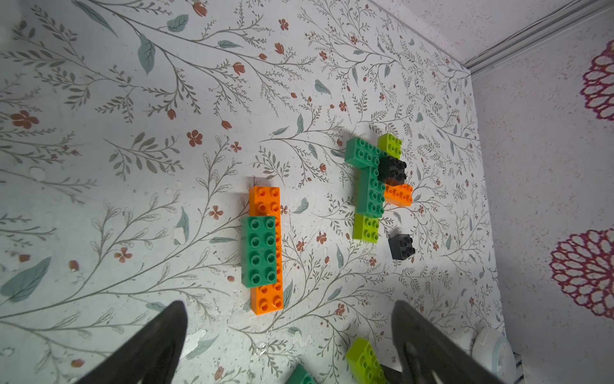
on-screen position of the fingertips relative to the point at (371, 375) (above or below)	Above.
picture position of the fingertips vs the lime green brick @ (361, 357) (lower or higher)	Higher.
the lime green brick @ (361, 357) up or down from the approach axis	Down.
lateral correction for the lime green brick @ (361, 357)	Right.
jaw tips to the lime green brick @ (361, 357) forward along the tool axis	9.2 centimeters.
